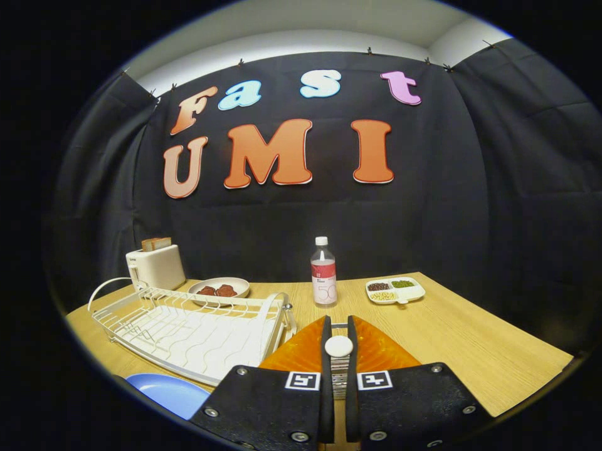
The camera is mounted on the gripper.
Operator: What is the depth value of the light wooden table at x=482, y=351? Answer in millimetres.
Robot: approximately 151 millimetres
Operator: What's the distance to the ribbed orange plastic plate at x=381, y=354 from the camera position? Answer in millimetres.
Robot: approximately 76 millimetres
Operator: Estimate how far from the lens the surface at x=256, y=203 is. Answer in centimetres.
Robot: approximately 74.2 centimetres
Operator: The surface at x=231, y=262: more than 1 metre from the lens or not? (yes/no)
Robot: no
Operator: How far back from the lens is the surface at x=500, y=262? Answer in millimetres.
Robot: approximately 480 millimetres
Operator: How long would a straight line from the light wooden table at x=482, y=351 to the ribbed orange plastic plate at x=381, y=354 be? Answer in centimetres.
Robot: approximately 27.4 centimetres
